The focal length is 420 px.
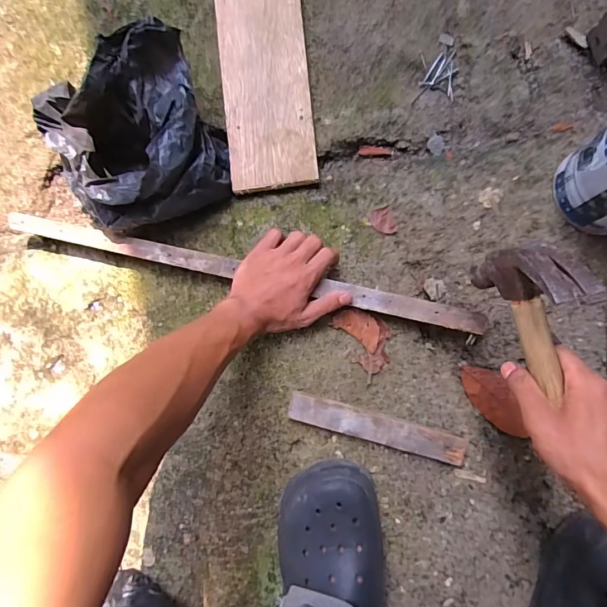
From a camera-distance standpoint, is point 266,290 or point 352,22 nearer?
point 266,290

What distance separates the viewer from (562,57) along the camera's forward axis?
50.8cm

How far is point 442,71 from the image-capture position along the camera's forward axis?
1.742 feet

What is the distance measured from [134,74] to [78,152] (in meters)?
0.116

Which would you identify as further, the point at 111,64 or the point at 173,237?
the point at 173,237

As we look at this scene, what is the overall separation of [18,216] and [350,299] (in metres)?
0.445

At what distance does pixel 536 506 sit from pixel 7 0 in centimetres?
96.7

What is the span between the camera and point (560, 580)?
1.471 feet

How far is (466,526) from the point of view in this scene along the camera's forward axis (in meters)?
0.501

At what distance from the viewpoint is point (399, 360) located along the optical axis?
51.4 centimetres

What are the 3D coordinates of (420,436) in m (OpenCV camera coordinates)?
(0.136, 0.154, 0.487)

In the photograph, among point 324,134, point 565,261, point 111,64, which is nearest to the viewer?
point 565,261

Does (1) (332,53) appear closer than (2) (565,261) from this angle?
No

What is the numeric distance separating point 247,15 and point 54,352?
19.96 inches

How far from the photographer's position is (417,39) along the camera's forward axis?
53.4 centimetres

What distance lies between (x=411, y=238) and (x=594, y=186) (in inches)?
7.55

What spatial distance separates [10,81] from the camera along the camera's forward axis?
0.584m

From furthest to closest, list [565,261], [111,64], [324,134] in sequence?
1. [324,134]
2. [111,64]
3. [565,261]

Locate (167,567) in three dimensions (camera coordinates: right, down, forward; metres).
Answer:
(-0.172, 0.332, 0.528)

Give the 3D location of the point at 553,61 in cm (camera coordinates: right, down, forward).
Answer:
(30.4, -29.6, 50.9)

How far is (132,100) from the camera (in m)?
0.494

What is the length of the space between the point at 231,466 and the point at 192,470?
0.165ft

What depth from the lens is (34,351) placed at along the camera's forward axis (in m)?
0.556
